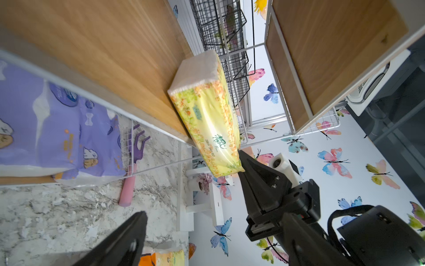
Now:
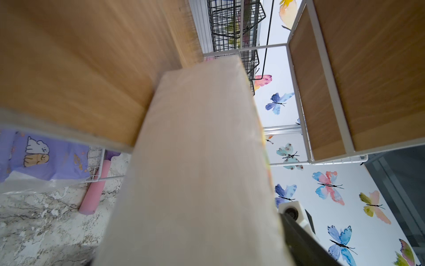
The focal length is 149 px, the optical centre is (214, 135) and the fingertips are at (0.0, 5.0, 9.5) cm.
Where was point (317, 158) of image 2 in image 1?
[296, 129]
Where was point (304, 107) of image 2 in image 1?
[283, 92]
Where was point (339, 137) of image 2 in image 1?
[304, 108]
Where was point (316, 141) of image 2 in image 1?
[295, 117]
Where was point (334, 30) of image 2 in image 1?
[289, 30]
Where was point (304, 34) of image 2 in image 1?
[274, 34]
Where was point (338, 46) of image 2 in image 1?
[293, 43]
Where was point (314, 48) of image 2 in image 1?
[281, 45]
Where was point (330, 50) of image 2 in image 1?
[290, 47]
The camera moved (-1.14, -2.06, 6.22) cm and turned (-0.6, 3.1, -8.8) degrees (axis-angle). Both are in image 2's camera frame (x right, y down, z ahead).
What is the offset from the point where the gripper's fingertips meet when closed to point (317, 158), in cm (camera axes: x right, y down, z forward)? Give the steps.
In image 1: (296, 129)
Lens distortion: small
Without the rotation = (296, 129) rotated by (0.6, -3.1, 8.8) degrees = (286, 139)
Parallax in x = 286 − 317 = -31 px
Pixels from centre = 286 − 214 = 72 px
Depth = (focal length × move right − pixels from centre × move ahead) / parallax = (149 × (-1.14) − 72 × 6.22) / (-31) = (-169.86 − 447.84) / (-31) = -617.7 / (-31) = 19.9 cm
Right of the camera ≈ 13.8 cm
Down from the camera ≈ 2.8 cm
From the fingertips = (right, down, depth) − fingertips = (13.8, 2.8, 19.9) − (0.0, 5.0, 9.5) = (13.8, -2.2, 10.4) cm
Would closing now pinch that exact spot? no
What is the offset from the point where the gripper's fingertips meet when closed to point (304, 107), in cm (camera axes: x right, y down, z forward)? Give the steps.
In image 1: (283, 92)
Lens distortion: small
Without the rotation = (283, 92) rotated by (0.6, -3.1, 8.8) degrees = (279, 102)
Parallax in x = 279 − 304 = -25 px
Pixels from centre = 279 − 214 = 65 px
Depth = (focal length × move right − pixels from centre × move ahead) / parallax = (149 × (-1.14) − 65 × 6.22) / (-25) = (-169.86 − 404.3) / (-25) = -574.16 / (-25) = 23.0 cm
Right of the camera ≈ 13.9 cm
Down from the camera ≈ -4.0 cm
From the fingertips = (right, down, depth) − fingertips = (13.9, -4.0, 23.0) − (0.0, 5.0, 9.5) = (13.9, -9.0, 13.5) cm
Would closing now pinch that exact spot? no
